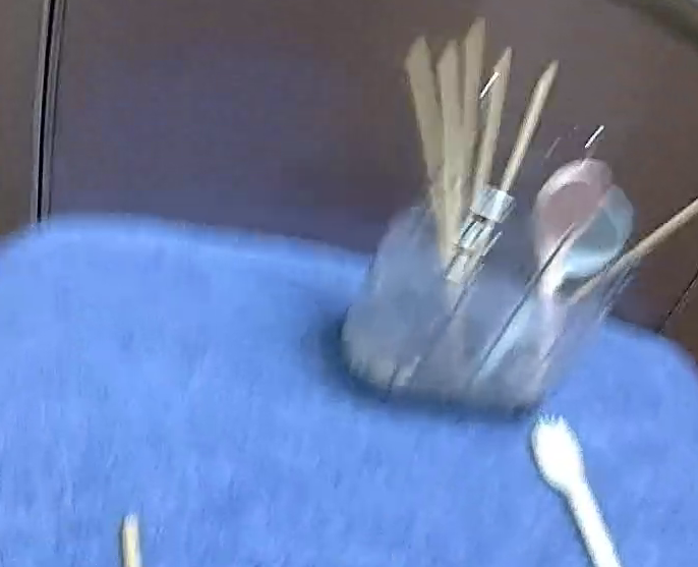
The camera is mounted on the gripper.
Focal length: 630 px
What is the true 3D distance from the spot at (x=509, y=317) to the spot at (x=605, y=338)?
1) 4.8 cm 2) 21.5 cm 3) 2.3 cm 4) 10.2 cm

2

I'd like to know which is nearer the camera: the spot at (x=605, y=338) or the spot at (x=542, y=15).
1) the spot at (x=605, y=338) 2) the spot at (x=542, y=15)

2

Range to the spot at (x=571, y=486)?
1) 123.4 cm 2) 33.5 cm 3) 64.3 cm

2

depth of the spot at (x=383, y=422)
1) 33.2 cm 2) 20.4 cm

1

